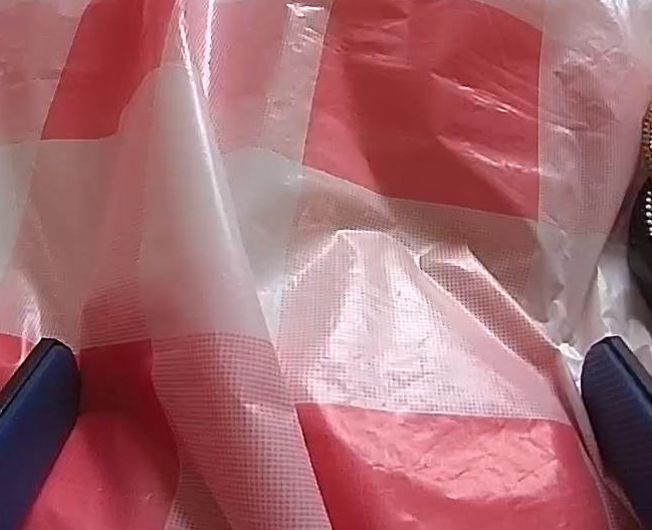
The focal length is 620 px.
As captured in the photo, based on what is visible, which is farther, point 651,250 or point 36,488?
point 651,250

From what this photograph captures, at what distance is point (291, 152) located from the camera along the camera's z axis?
13.0 centimetres

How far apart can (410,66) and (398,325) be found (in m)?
0.068

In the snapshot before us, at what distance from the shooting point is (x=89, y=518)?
0.090 metres

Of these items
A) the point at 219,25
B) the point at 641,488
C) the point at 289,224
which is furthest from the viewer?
the point at 219,25

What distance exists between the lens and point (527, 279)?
4.92 inches

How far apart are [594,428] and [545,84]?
0.295 feet

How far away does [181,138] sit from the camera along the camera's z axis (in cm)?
11.5

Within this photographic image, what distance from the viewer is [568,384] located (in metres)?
0.108

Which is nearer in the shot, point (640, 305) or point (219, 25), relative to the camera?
point (640, 305)

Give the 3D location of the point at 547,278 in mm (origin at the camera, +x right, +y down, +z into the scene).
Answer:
(46, 4, 125)

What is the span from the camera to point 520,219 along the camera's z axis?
0.132 meters

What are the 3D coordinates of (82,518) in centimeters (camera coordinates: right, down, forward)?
(-3.9, 4.2, 9.0)

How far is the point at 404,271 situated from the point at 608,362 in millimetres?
43

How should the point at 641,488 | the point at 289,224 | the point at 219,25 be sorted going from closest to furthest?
1. the point at 641,488
2. the point at 289,224
3. the point at 219,25

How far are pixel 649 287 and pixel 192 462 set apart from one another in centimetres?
10.0

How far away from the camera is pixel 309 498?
3.32 inches

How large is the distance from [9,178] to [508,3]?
14.0cm

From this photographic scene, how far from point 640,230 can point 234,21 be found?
11.1 centimetres

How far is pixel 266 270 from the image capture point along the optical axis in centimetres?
11.4

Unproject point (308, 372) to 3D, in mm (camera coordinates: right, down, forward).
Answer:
(-3, 18, 100)

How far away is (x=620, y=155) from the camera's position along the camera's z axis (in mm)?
142

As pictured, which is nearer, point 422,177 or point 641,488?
point 641,488
